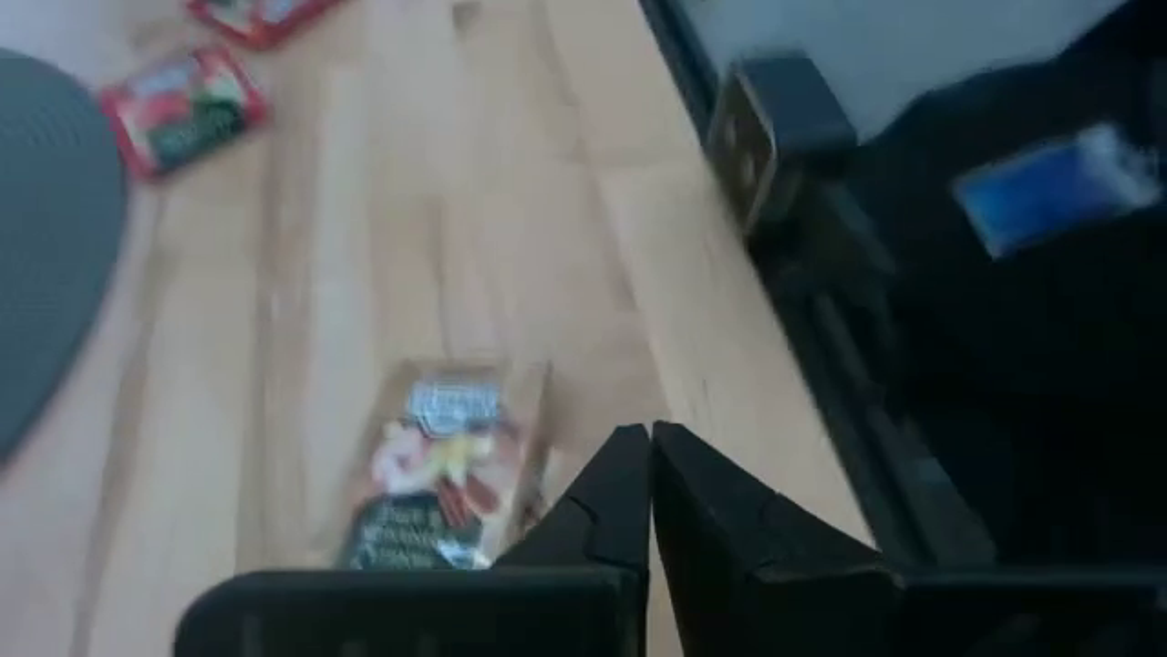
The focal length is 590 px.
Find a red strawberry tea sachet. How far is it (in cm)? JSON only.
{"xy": [185, 108], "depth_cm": 27.8}
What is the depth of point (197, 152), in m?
0.264
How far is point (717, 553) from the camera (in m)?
0.068
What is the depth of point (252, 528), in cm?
18.0
